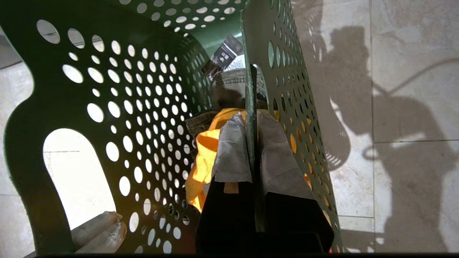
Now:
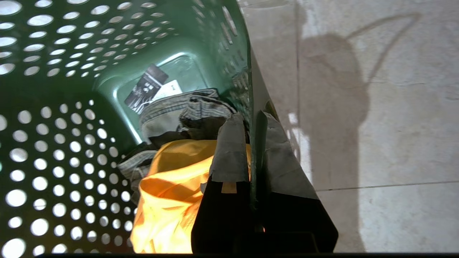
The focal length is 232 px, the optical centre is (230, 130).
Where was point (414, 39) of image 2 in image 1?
out of view
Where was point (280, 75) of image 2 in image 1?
[356, 48]
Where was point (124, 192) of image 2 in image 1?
hidden
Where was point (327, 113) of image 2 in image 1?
[397, 76]
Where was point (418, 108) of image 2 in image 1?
out of view
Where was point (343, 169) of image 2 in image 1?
[413, 123]
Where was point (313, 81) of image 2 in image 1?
[384, 52]
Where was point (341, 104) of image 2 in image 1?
[409, 69]
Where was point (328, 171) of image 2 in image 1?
[398, 124]
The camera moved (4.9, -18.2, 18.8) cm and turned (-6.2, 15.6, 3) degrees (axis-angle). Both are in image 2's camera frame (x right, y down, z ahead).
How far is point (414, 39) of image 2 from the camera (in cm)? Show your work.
In image 1: out of view, so can't triangulate
Depth ≈ 40.2 cm
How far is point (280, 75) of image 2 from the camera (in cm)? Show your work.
In image 1: (356, 48)
Lens distortion: small
Corrected for the turn = (356, 48) rotated by (6.2, -15.6, -3) degrees = (282, 24)
Shift in y = 24 - 75 = -51 px
Pixels from centre = 24 - 130 = -106 px
Depth = (focal length · move down - pixels from centre · move ahead) / shift = (232 · (-18.2) - (-106) · 18.8) / (-51) = (-4222.4 - (-1992.8)) / (-51) = -2229.6 / (-51) = 43.7 cm
